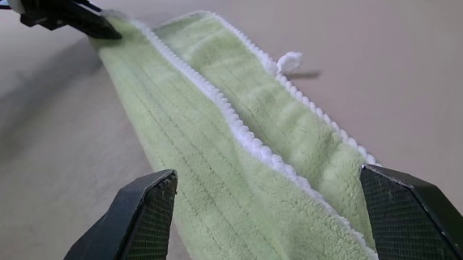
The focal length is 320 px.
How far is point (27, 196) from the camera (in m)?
0.244
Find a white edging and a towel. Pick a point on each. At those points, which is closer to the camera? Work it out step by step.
White edging: pixel (246, 138), depth ≈ 20.7 cm
Towel: pixel (271, 214), depth ≈ 16.9 cm
Comparison: 16.9 < 20.7
Answer: towel
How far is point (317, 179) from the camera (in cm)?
19.7
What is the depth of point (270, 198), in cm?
17.2
